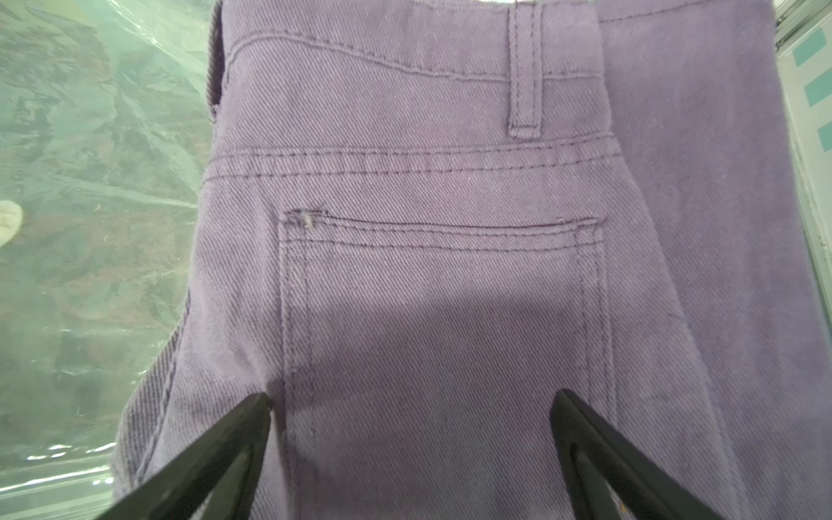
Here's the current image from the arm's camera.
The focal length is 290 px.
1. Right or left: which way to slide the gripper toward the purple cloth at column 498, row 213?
Right.
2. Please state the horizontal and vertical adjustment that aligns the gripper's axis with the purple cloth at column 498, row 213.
Right 3.5 cm, then up 4.8 cm.
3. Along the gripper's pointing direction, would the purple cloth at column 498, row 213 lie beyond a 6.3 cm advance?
No.
